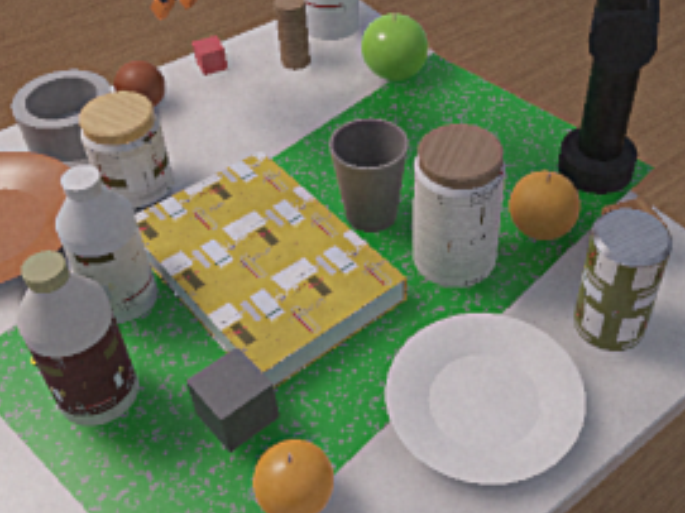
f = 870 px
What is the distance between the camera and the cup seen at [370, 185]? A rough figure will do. 0.82 m
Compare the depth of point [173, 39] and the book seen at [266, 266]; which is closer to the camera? the book seen at [266, 266]
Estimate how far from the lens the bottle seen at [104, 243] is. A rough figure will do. 0.75 m
